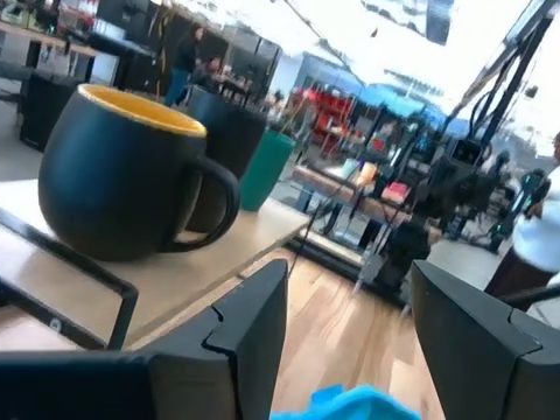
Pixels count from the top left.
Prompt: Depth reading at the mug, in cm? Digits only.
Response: 24.2

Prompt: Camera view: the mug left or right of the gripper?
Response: left

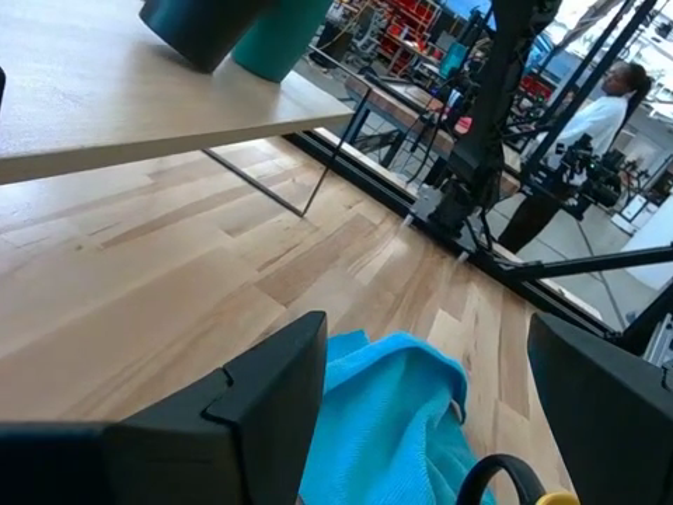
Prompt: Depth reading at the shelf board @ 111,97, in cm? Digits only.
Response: 23.5

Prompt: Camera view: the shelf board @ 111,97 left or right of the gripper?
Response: left

